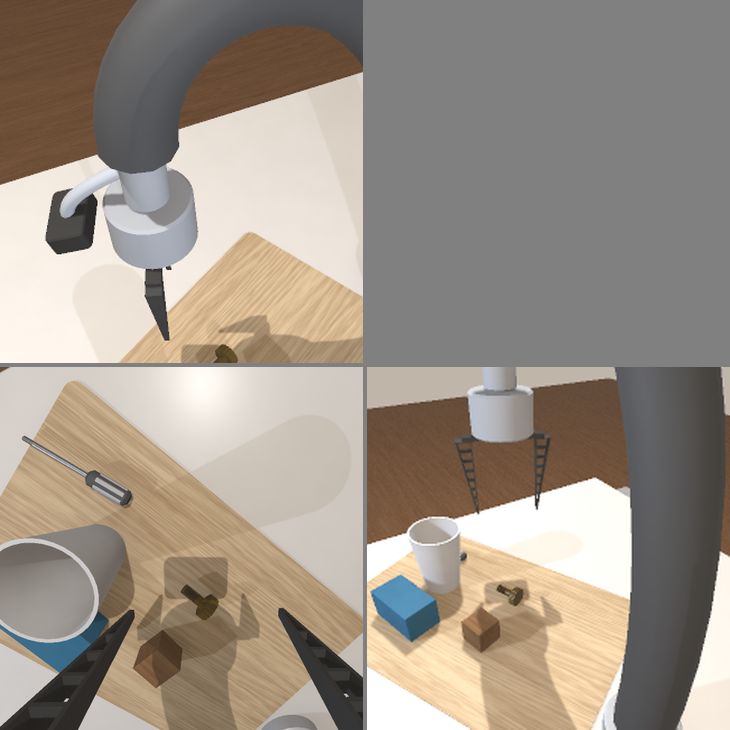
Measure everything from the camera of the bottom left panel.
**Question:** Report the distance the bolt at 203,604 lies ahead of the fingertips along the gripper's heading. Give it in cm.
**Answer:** 11.7 cm

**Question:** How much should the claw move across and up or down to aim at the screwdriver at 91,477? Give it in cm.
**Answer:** left: 10.8 cm, up: 8.3 cm

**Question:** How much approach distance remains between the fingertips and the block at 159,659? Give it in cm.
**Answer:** 10.1 cm

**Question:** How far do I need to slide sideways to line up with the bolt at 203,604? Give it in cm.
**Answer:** left: 0.3 cm

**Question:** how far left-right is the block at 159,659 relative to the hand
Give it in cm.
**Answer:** left: 5.2 cm

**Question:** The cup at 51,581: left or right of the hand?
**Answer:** left

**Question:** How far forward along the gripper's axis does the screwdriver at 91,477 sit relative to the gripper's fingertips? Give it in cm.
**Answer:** 10.9 cm

